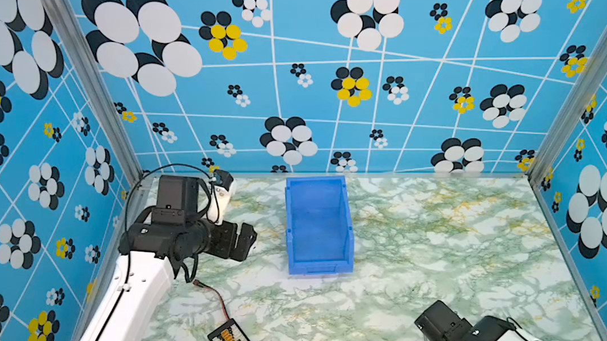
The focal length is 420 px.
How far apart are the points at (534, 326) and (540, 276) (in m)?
0.138
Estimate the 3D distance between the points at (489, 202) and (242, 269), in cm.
70.2
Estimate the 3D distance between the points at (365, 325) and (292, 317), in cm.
16.5
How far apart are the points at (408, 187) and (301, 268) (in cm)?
43.4
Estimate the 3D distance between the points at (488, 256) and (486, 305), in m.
0.143
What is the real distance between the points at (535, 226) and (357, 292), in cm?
51.8
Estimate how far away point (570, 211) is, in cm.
110.8
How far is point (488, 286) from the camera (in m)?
0.997
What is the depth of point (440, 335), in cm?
68.9
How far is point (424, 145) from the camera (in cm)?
119.2
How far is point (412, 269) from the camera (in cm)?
102.6
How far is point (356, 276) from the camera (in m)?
1.012
